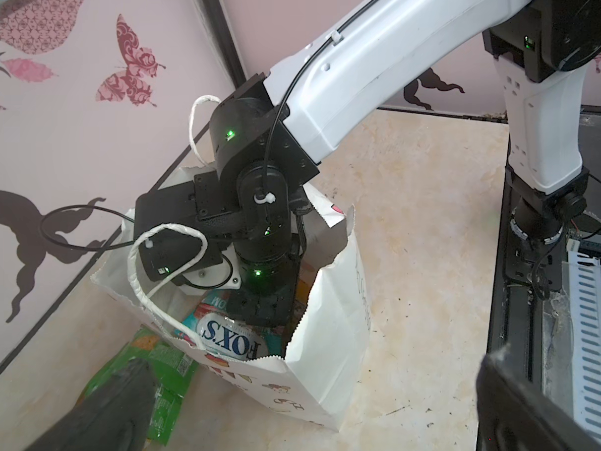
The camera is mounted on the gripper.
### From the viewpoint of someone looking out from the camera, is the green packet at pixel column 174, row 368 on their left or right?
Left

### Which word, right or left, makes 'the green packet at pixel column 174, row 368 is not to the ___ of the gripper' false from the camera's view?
Left

